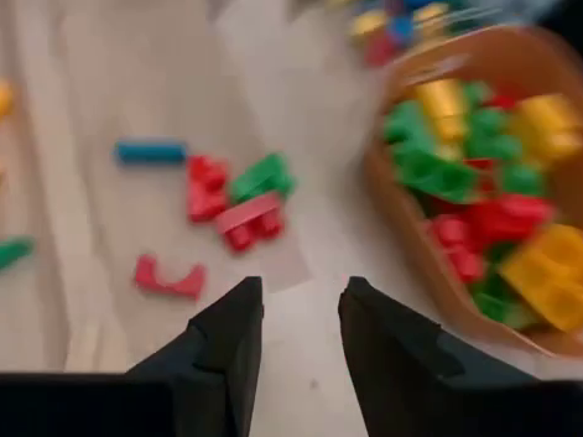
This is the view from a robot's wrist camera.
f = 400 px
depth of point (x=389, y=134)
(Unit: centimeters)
Depth: 39.0 cm.

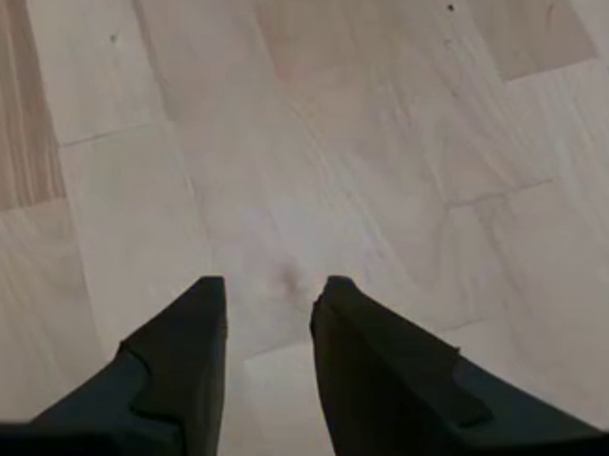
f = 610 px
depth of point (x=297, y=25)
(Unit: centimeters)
Depth: 25.8 cm.

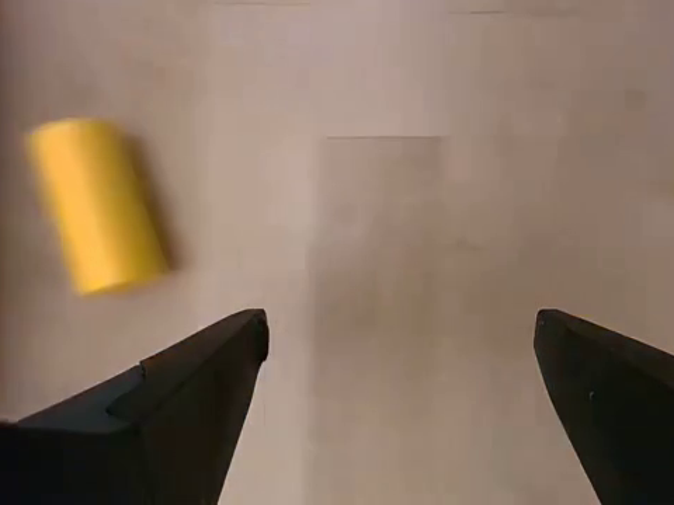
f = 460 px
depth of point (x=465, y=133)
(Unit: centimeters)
Depth: 16.6 cm.

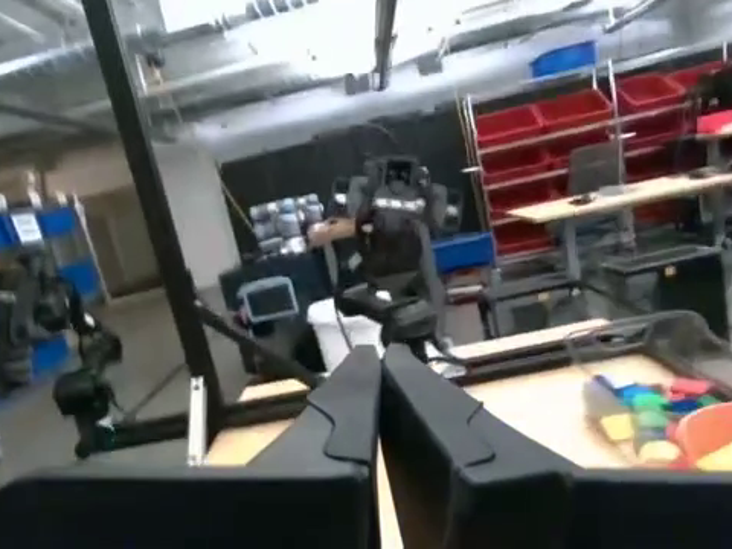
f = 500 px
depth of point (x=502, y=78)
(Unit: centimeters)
Depth: 441.0 cm.

